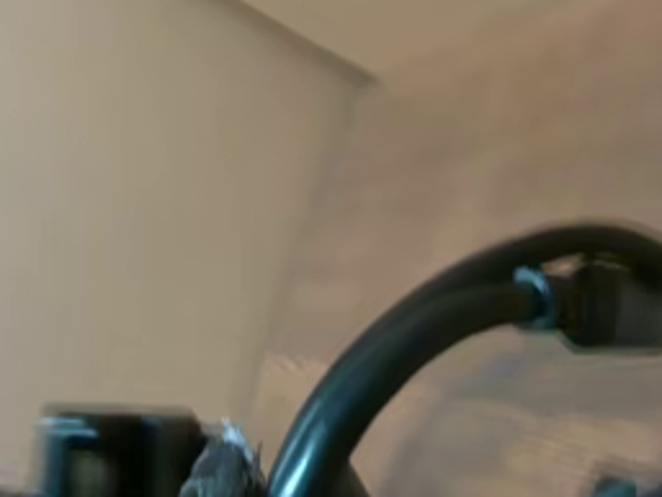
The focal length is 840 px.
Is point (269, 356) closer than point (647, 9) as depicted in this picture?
No

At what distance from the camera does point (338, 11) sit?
961 mm

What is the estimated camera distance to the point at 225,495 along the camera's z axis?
3.09 inches

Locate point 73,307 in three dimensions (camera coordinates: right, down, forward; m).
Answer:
(-0.302, 0.068, 0.978)

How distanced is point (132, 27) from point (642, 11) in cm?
63.9

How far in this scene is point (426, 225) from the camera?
0.82 metres

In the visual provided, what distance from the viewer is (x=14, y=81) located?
972mm

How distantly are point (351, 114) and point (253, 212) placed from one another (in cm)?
19.1

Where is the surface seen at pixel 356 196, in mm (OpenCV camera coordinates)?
(30, -62, 995)

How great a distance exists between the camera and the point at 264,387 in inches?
39.98

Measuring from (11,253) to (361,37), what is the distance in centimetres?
48.5

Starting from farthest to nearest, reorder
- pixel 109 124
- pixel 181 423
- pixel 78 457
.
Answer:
pixel 109 124 > pixel 181 423 > pixel 78 457

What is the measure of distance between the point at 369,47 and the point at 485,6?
21.5 cm

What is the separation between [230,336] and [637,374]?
62.0cm

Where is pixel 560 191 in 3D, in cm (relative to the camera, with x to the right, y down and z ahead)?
(17.5, -4.4, 64.8)

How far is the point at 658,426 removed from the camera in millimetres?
487

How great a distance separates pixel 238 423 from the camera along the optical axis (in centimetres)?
103.1

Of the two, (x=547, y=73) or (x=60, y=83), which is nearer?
(x=547, y=73)

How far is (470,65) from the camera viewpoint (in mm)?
871

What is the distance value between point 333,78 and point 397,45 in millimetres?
178

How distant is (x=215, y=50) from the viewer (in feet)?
3.54

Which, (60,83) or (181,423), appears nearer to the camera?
(181,423)

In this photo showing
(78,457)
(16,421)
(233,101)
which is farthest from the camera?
(233,101)
